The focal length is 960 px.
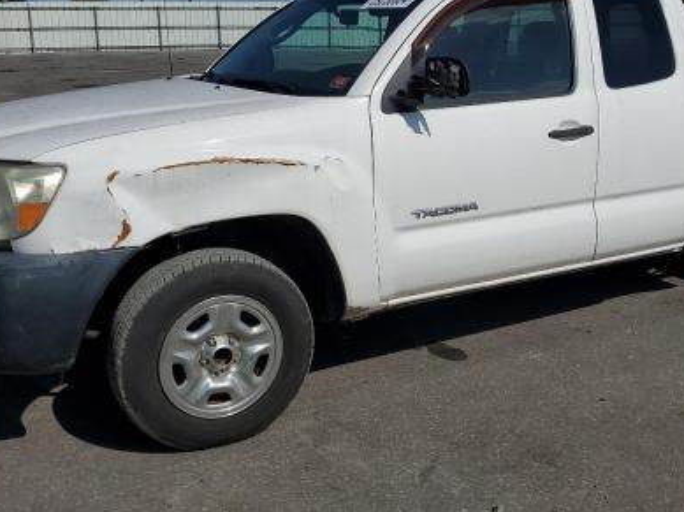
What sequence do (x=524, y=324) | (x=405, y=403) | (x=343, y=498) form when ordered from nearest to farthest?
(x=343, y=498) < (x=405, y=403) < (x=524, y=324)

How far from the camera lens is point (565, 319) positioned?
5.19m

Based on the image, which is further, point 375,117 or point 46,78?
point 46,78

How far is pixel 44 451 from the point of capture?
384cm

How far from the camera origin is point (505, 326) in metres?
5.11

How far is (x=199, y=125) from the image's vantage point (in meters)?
3.64

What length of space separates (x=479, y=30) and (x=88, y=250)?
1.99 m

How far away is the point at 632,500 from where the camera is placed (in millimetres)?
3285

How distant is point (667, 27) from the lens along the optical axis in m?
4.78

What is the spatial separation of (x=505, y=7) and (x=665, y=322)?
1961 millimetres

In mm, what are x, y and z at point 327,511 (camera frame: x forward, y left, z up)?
(3316, 46, -874)

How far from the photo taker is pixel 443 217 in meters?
4.12

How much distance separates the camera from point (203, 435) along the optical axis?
12.3 feet

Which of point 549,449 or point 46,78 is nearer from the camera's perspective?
point 549,449

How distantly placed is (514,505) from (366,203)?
135cm

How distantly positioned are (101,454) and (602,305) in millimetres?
2956

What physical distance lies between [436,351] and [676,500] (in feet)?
5.56

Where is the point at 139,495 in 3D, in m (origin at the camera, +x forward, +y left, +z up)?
(3.47, 0.71, -0.84)

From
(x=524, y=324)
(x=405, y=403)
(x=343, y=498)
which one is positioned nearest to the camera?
(x=343, y=498)

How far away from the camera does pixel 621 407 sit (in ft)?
13.3

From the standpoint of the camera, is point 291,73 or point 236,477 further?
point 291,73

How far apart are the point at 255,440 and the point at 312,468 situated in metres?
0.35

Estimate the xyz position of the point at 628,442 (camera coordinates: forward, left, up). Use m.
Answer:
(3.72, -1.13, -0.74)
